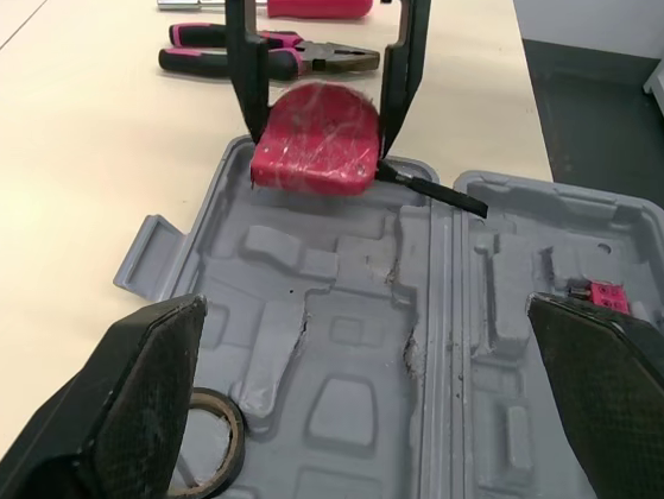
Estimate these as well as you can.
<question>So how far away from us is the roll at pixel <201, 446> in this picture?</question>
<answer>Maybe 0.177 m.</answer>
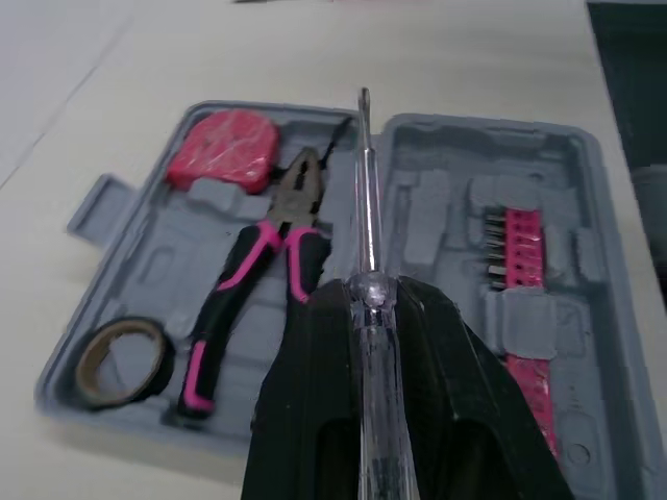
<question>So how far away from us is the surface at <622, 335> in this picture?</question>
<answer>Maybe 0.171 m.</answer>
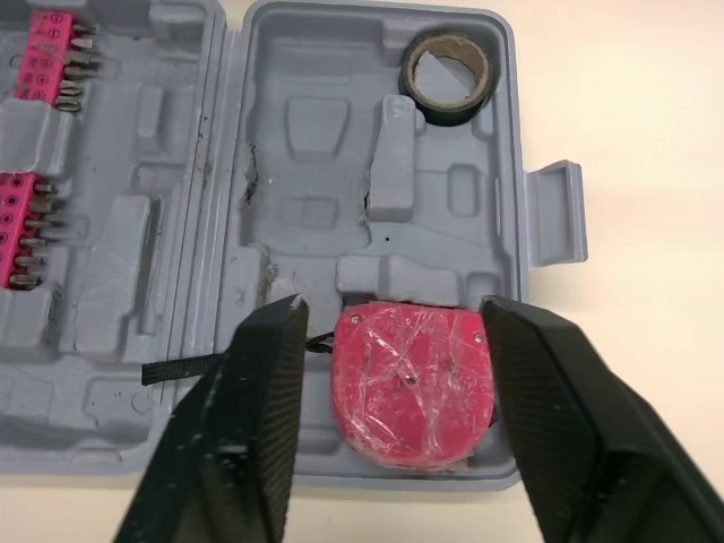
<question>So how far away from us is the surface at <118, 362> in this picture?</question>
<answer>Maybe 0.169 m.</answer>
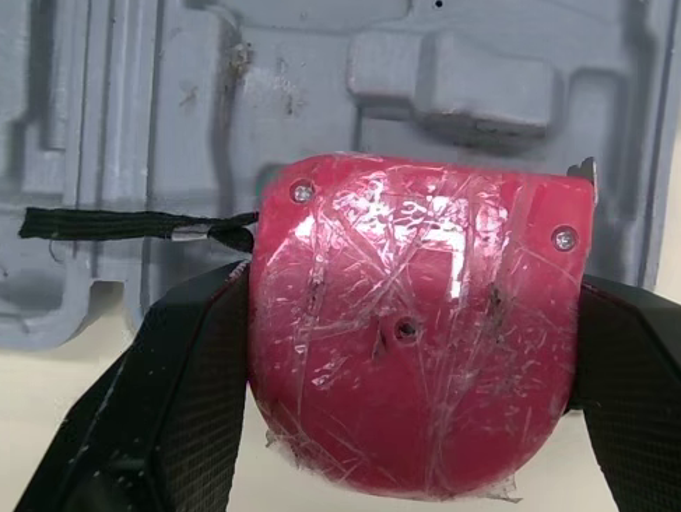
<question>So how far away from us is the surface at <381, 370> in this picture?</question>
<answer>Maybe 0.089 m.</answer>
